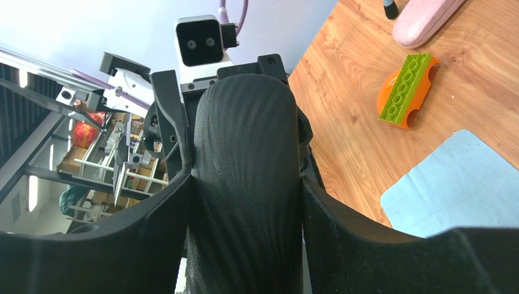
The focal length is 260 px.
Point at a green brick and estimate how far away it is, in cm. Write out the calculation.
Position in the image: (417, 61)
Endpoints: (389, 121), (421, 54)
Apparent size = sqrt((421 - 389)^2 + (121 - 54)^2) = 74 px
True size: about 9.6 cm
Distance from the camera = focal length * true size / apparent size = 260 * 9.6 / 74 = 33.7 cm
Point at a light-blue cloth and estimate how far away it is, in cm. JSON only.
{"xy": [456, 191], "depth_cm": 28.1}
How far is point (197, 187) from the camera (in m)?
0.137
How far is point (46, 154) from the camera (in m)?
3.629
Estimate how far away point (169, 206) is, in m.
0.106
